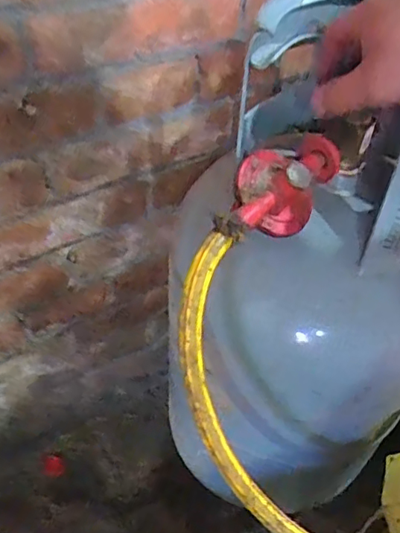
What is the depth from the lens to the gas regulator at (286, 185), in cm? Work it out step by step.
Edges: (236, 173), (338, 172)
Real size parallel to the image plane ≈ 7.7 cm
Apparent size = √((338 - 236)² + (173 - 172)²) = 102 px
Focal length ≈ 540 px
Distance = focal length × real size / apparent size = 540 × 7.7 / 102 = 40.8 cm
